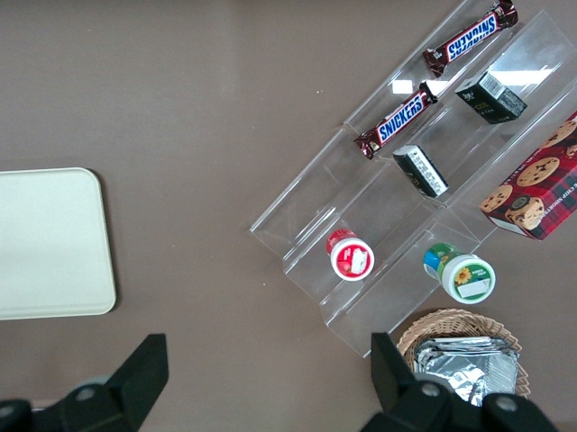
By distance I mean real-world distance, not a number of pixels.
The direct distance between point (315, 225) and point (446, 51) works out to 316 mm.
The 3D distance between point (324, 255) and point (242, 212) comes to 156 mm.
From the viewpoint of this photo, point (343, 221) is 600 mm away.
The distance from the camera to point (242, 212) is 609 mm.
